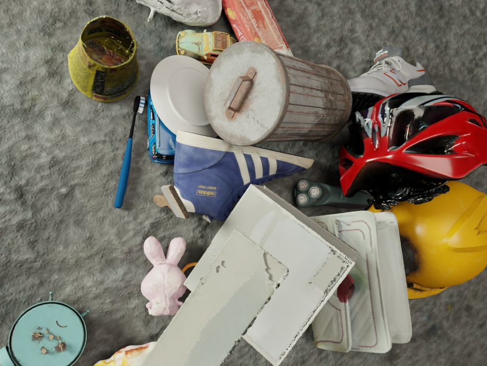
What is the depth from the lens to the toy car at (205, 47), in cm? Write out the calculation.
Edge pixels: (176, 36), (236, 42)
True span across the view ≈ 9.3 cm
Span in the image = √((236 − 176)² + (42 − 36)²) = 60 px
Focal length ≈ 470 px
Depth = focal length × true span ÷ span in the image = 470 × 9.3 ÷ 60 = 72.8 cm
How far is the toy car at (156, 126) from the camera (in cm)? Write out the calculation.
Edge pixels: (149, 89), (151, 160)
True span across the view ≈ 10.4 cm
Span in the image = √((151 − 149)² + (160 − 89)²) = 71 px
Depth = focal length × true span ÷ span in the image = 470 × 10.4 ÷ 71 = 68.8 cm
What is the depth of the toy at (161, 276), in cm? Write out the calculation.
Edge pixels: (154, 236), (153, 316)
True span across the view ≈ 11.0 cm
Span in the image = √((154 − 153)² + (316 − 236)²) = 80 px
Depth = focal length × true span ÷ span in the image = 470 × 11.0 ÷ 80 = 64.6 cm
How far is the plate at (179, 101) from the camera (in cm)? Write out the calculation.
Edge pixels: (175, 55), (175, 133)
True span across the view ≈ 11.4 cm
Span in the image = 133 − 55 = 78 px
Depth = focal length × true span ÷ span in the image = 470 × 11.4 ÷ 78 = 68.7 cm
